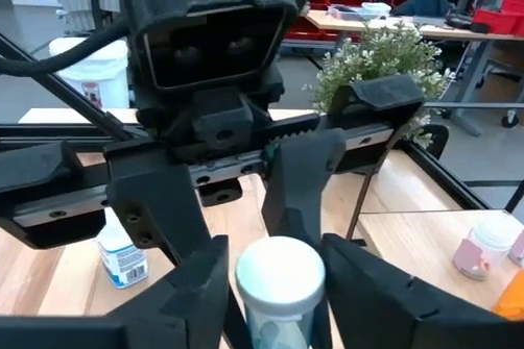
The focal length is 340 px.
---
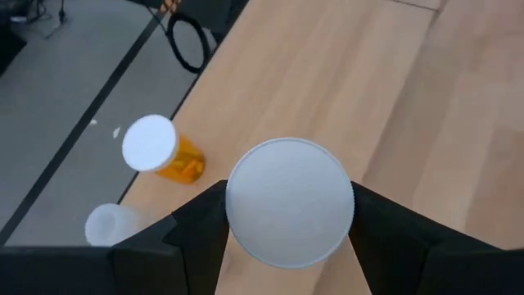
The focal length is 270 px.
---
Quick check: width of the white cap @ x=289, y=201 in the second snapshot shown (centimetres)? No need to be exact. About 4 centimetres
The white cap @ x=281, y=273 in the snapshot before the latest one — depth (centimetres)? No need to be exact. About 10 centimetres
